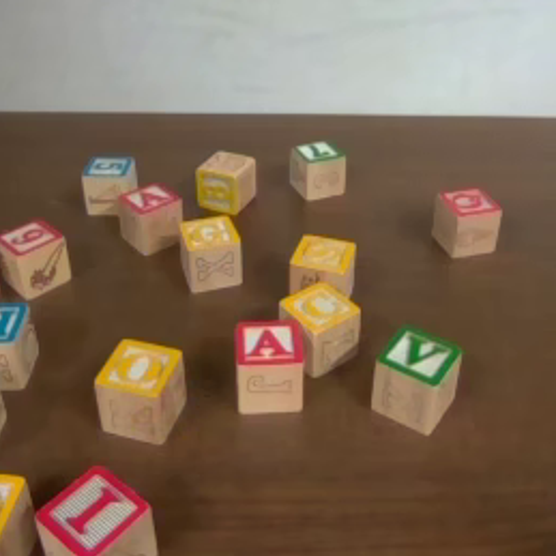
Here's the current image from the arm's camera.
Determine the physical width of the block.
Roughly 1.2 inches
